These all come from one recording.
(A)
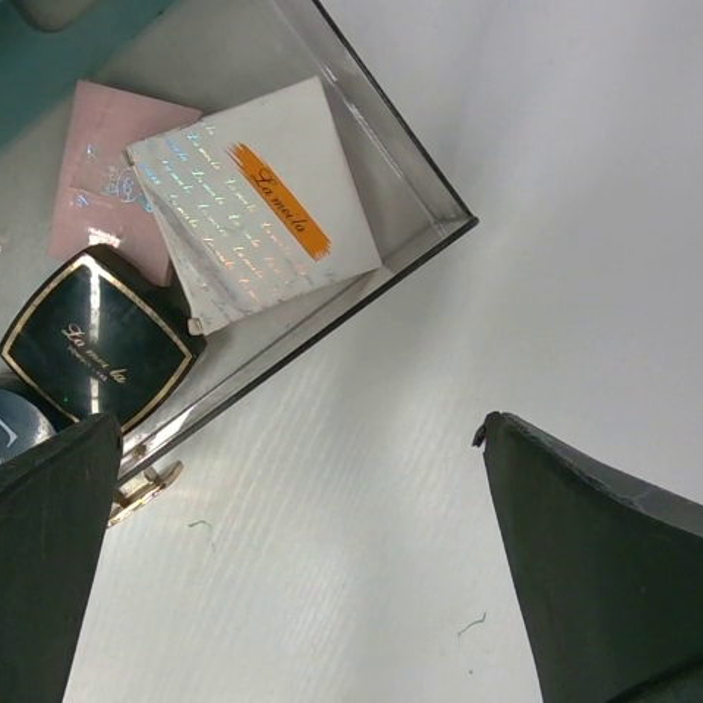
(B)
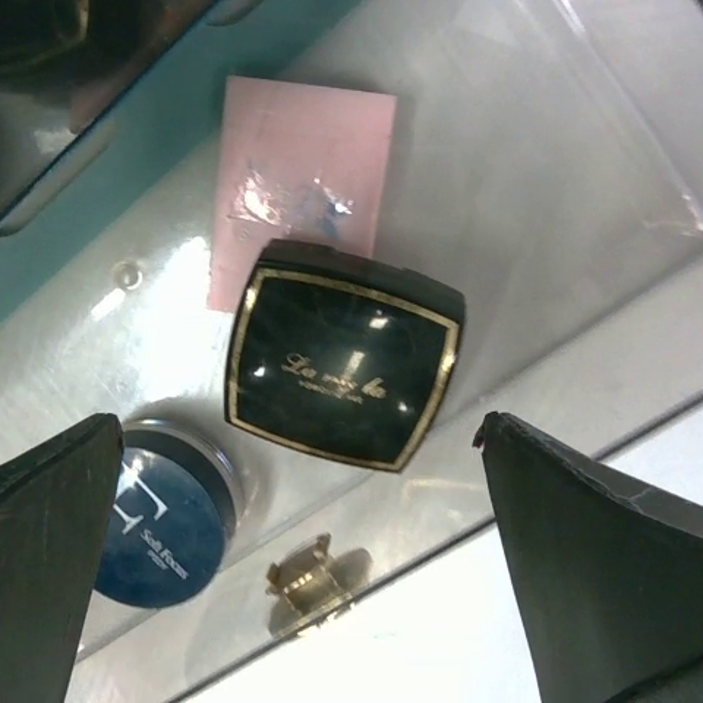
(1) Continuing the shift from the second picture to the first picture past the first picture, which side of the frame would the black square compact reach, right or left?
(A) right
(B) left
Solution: (B)
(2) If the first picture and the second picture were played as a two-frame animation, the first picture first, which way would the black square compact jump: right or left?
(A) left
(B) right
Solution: (B)
